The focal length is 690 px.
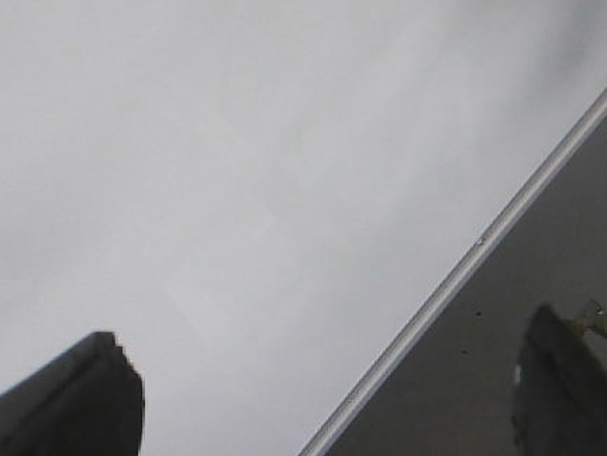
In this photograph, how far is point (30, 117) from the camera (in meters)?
0.294

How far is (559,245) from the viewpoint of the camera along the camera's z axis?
1.176 m

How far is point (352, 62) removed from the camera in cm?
36.7

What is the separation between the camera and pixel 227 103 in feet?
1.107

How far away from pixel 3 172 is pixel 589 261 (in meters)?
1.058

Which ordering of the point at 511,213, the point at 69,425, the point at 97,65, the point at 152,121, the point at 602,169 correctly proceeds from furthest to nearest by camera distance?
the point at 602,169, the point at 511,213, the point at 152,121, the point at 97,65, the point at 69,425

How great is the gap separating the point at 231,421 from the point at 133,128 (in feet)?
0.595

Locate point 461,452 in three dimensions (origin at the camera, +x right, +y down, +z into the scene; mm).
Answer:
(251, 357, 1096)

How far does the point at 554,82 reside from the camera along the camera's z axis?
1.483 feet

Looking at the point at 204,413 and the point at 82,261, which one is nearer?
the point at 82,261

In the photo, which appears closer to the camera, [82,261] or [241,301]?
[82,261]

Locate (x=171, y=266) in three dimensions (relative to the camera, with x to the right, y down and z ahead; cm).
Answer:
(-6.6, 1.9, 35.0)

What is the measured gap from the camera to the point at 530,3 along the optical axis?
41.8cm

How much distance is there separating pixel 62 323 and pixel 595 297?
100.3 cm

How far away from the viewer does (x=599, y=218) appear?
3.866 ft

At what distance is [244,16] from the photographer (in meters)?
0.328

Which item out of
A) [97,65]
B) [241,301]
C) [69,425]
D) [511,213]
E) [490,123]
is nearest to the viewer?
[69,425]

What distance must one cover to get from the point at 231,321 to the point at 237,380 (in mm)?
39

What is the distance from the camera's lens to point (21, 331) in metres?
0.320

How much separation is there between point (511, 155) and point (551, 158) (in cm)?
3.9

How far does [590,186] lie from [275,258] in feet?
3.197

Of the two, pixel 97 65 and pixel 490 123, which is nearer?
pixel 97 65

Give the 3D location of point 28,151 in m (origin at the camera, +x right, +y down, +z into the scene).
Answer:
(-0.116, -0.032, 0.298)
